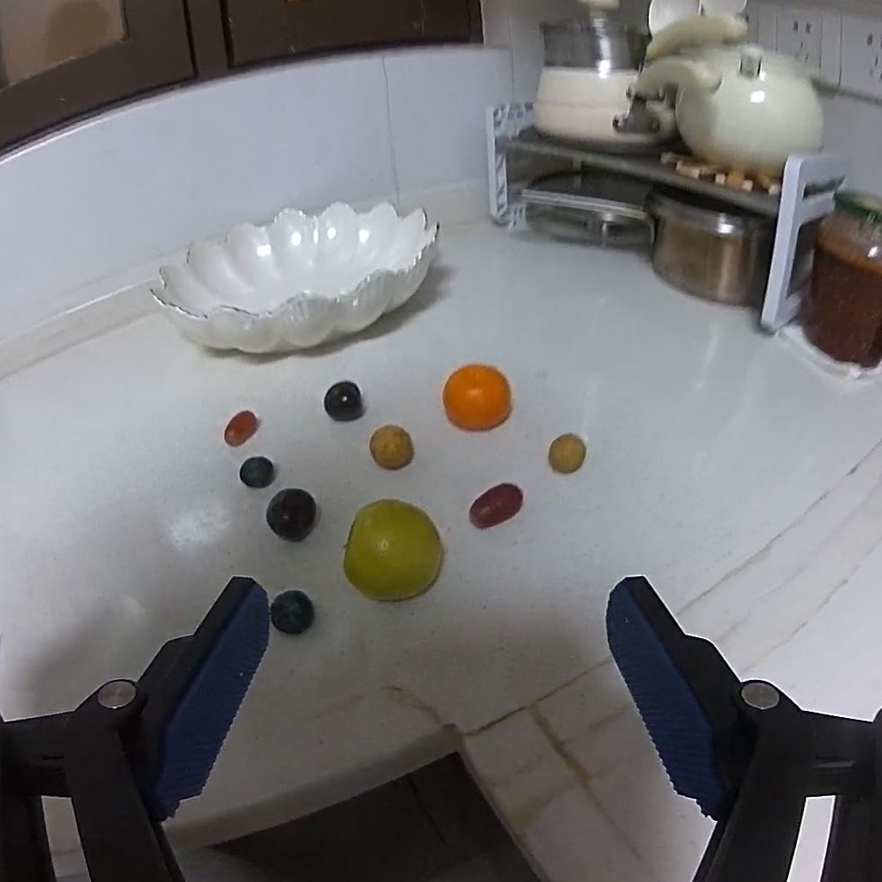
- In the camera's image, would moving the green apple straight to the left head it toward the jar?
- no
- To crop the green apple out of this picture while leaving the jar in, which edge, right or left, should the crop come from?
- left
